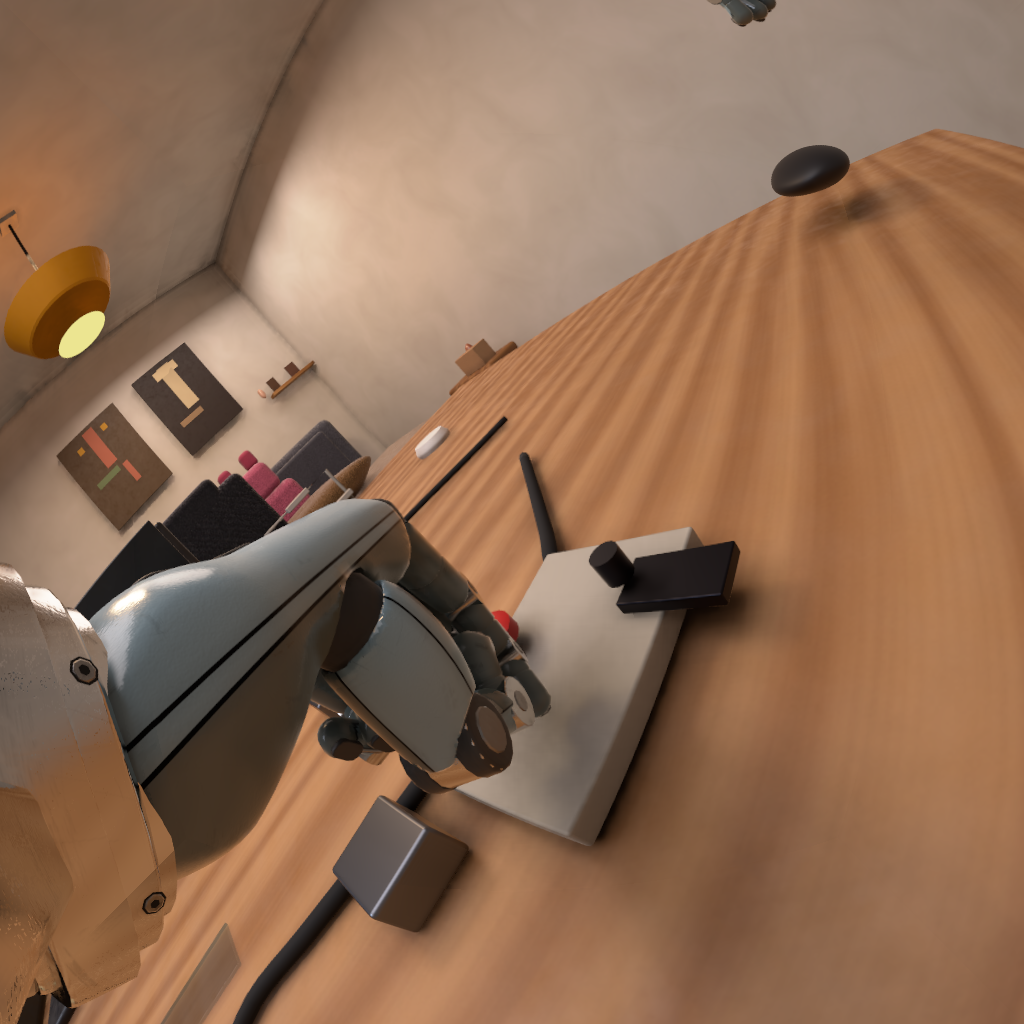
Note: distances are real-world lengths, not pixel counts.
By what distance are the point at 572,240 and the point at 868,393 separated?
2.29 m

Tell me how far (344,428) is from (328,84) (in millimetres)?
2812

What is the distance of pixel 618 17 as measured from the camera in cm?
118.4

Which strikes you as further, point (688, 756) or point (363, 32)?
point (363, 32)

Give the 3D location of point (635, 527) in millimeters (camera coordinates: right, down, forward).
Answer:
(81, 10, 311)

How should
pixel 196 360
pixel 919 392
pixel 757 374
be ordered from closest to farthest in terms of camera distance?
pixel 919 392
pixel 757 374
pixel 196 360

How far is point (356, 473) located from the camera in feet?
8.18

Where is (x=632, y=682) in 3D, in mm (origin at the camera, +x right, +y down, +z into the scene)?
(50, 71, 187)

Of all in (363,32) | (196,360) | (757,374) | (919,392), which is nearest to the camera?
(919,392)

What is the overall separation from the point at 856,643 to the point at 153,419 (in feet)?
13.46

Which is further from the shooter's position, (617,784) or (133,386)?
(133,386)

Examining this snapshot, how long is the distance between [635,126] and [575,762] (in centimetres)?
229.0

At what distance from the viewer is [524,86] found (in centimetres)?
159.0

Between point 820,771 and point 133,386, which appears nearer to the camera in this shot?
point 820,771

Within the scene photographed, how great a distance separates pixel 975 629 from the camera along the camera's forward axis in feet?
0.36

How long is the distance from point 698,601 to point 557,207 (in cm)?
238.6

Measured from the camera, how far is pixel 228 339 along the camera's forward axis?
135.30 inches

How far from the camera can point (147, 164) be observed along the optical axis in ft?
5.45

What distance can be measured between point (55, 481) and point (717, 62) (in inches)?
179.28

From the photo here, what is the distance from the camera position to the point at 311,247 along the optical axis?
2864 millimetres

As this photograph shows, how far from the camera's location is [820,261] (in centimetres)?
40.9

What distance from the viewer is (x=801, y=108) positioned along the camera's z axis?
116.6cm

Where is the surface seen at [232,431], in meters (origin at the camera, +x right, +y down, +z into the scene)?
(-2.235, -0.644, 3.377)
